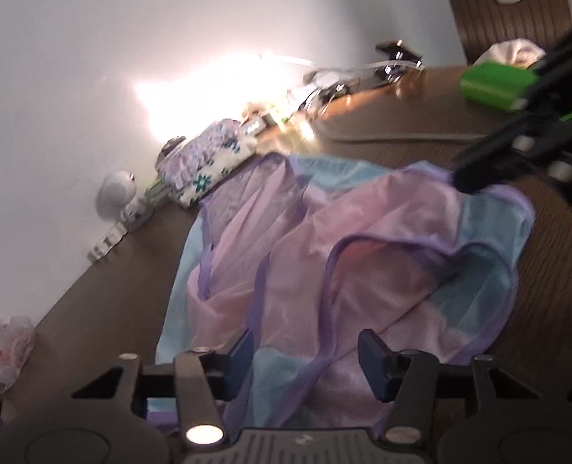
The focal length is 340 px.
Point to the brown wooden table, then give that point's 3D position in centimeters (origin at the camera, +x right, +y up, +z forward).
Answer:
(569, 273), at (14.9, -1.9, 13.2)

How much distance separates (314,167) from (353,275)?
0.217 meters

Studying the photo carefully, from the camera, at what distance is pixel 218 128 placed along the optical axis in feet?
1.811

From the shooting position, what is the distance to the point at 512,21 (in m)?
0.604

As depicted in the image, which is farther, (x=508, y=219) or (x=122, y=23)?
(x=122, y=23)

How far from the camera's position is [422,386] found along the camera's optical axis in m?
0.075

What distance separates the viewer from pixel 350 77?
0.706 m

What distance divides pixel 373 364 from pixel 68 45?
0.861 meters

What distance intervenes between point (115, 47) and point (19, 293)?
64.2 cm

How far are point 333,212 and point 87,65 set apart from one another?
28.22 inches

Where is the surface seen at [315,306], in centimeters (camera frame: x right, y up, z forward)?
(1.8, -4.5, 20.1)

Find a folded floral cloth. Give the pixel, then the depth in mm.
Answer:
(210,160), 562 mm

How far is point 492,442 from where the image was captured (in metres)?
0.046

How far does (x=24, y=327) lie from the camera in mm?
573

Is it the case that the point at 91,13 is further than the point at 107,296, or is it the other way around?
the point at 91,13

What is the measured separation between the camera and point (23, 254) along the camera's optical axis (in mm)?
649

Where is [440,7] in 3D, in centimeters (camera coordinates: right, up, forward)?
(55.1, 85.7, 96.2)

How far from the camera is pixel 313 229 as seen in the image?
25.0 centimetres

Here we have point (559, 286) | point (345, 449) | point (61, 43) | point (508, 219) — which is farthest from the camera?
point (61, 43)
